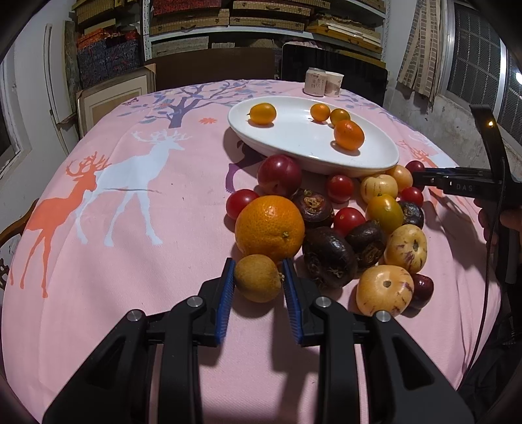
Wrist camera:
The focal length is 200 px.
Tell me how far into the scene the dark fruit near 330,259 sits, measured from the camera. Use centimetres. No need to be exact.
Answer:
11 cm
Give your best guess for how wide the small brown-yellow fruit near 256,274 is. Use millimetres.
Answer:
25 mm
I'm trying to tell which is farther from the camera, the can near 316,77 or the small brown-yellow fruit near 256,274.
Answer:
the can
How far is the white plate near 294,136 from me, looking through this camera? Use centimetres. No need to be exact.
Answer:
27 cm
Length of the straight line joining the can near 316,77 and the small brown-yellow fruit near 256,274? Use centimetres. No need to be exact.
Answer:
60 cm
